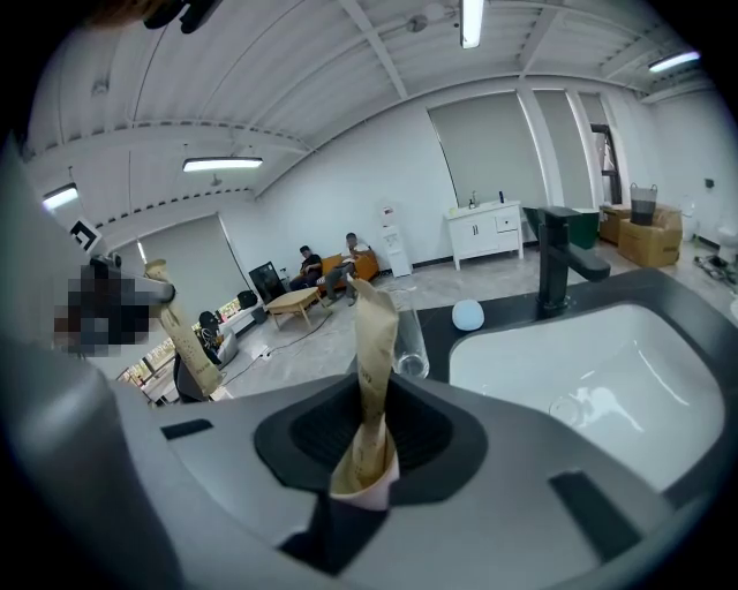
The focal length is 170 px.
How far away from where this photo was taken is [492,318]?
0.961 ft

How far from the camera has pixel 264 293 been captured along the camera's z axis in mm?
3276

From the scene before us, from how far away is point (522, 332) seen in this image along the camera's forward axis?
0.242 metres

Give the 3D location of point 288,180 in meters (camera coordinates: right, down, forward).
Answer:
(-1.804, -2.287, 3.047)

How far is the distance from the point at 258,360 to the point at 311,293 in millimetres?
1144

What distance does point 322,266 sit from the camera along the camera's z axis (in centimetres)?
352.6

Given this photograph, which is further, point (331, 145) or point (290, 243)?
point (290, 243)

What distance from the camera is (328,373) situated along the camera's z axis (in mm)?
1381

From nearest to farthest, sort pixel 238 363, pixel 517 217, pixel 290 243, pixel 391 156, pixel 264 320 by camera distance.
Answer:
pixel 517 217, pixel 238 363, pixel 391 156, pixel 264 320, pixel 290 243

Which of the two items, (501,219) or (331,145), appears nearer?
(501,219)

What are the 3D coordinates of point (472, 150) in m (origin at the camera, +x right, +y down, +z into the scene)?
(1.439, -2.093, 1.983)

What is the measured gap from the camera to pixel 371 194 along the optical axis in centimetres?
271.5

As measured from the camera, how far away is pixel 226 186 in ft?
8.440

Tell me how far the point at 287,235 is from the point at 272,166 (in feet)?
5.039

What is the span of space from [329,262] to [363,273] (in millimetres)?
1004

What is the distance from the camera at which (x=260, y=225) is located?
3.622 m

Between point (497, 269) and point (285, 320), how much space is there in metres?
3.364

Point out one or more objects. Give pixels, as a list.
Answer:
- wrapper [373,345]
